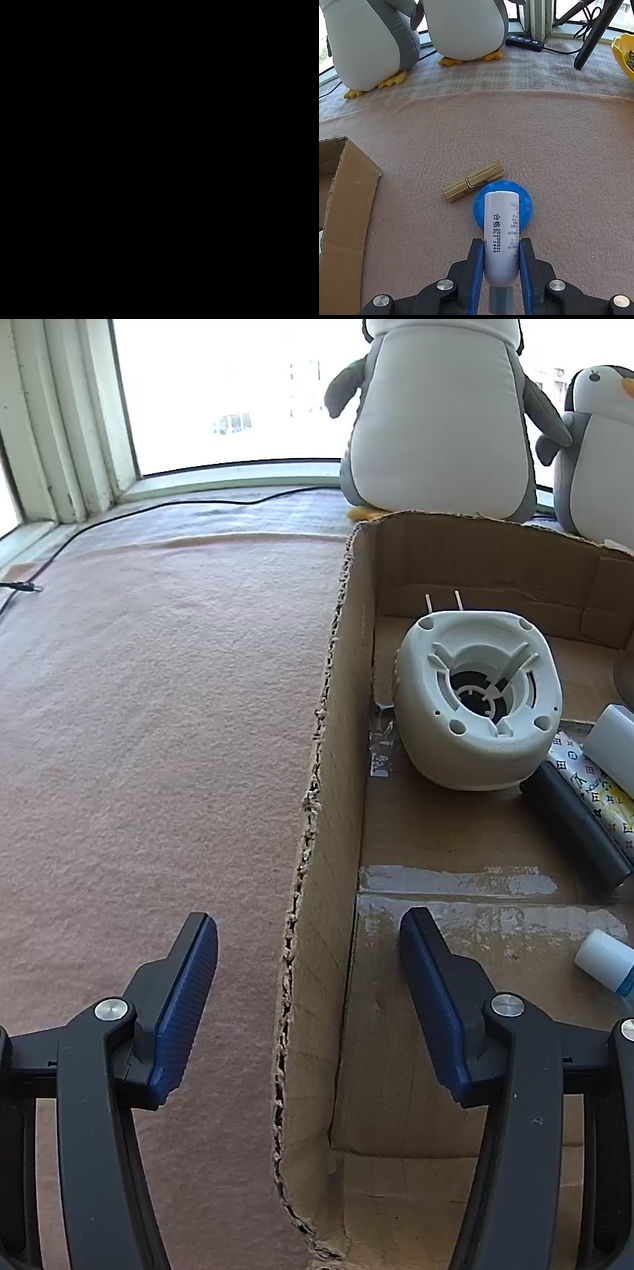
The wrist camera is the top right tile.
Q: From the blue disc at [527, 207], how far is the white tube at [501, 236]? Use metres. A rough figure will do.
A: 0.07 metres
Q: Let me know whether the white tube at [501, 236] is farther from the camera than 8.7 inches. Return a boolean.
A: false
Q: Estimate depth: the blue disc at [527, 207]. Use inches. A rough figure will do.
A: 6 inches
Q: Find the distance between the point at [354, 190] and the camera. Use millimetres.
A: 182 millimetres
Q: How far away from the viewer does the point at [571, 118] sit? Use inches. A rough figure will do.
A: 9 inches
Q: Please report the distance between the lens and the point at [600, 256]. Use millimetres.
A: 139 millimetres
